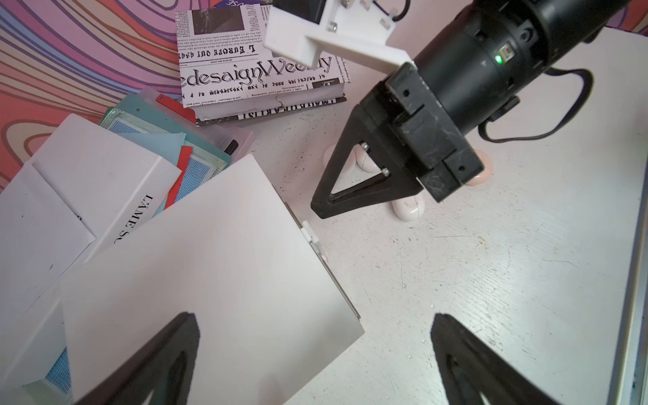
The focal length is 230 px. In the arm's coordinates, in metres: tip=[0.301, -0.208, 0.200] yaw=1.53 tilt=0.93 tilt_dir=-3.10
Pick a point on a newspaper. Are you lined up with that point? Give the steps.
Newspaper: pixel (230, 69)
Where the gripper would land if lowered vertically: (333, 324)
Offset right in the image ≈ -0.155 m
Offset up in the image ≈ 0.322 m
Image right, in the arm's axes = (cos(yaw), sin(yaw)) = (cos(1.53), sin(1.53)) = (0.041, 0.999)
Image up, in the arm's axes = (-sin(yaw), cos(yaw)) = (-0.999, 0.041)
Move = offset right · image right + offset up · image up = -0.155 · (0.041, 0.999) + 0.322 · (-0.999, 0.041) = (-0.328, -0.142) m
Goal = tip + move = (0.301, -0.208) + (-0.328, -0.142) = (-0.027, -0.350) m
Distance to move = √((-0.328)² + (-0.142)²) = 0.357 m
Lined up (within 0.02 m)? 0.357 ≥ 0.02, so no
